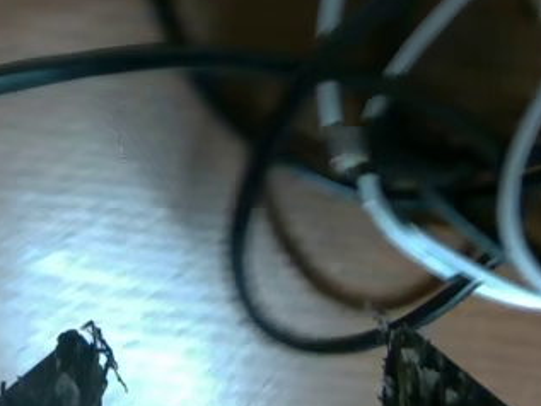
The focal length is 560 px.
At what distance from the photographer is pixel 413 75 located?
0.13 meters

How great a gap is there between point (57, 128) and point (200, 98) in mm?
35

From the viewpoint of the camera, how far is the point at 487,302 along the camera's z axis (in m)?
0.15

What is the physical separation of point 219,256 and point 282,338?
2.8cm

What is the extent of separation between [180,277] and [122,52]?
0.187 ft

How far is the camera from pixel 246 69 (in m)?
0.13

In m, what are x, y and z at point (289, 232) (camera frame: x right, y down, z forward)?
(0.004, 0.007, 0.140)

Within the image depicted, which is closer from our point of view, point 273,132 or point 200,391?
point 273,132

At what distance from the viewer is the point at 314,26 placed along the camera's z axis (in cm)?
12.6

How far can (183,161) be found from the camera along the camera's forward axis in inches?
5.22

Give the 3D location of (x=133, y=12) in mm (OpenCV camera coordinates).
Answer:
(-31, -43, 122)

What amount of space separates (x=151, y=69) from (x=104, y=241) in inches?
1.75

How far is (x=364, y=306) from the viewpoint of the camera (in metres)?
0.15

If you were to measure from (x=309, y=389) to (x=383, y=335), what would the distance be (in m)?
0.03

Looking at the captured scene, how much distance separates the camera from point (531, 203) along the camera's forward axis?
0.465ft

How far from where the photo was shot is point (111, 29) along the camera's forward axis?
0.12 meters

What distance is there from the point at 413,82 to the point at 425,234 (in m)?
0.04

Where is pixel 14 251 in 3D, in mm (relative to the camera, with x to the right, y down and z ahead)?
(-65, 12, 136)

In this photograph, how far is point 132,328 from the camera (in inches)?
5.65

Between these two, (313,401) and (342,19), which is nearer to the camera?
(342,19)

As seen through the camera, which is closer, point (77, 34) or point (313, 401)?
point (77, 34)
